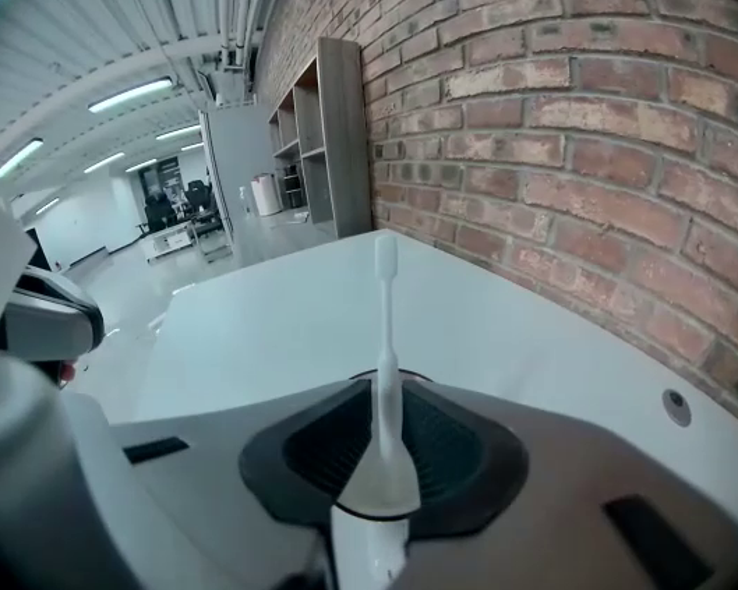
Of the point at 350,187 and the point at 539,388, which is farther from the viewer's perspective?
the point at 350,187

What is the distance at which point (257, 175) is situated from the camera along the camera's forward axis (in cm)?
131.1

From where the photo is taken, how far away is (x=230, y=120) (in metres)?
1.039

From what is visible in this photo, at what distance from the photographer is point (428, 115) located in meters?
0.335

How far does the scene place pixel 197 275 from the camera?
233.5 centimetres

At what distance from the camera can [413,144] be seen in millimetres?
405

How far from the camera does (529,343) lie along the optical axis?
0.232 metres

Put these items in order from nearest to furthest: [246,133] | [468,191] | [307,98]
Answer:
[468,191] → [307,98] → [246,133]

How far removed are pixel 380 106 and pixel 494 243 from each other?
1.506 ft

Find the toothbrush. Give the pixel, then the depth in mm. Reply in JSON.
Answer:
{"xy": [387, 387], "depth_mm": 108}

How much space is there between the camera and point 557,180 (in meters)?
0.207

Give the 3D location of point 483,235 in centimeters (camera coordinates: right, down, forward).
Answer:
(21.5, -11.2, 35.6)

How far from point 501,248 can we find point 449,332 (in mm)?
194

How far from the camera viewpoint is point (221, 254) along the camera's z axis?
9.139 ft

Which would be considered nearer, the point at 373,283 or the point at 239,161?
the point at 373,283

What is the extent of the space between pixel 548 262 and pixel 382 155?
48.2 cm

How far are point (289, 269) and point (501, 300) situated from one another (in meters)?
0.427

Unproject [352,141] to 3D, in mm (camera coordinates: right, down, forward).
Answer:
(-52, -435, 515)
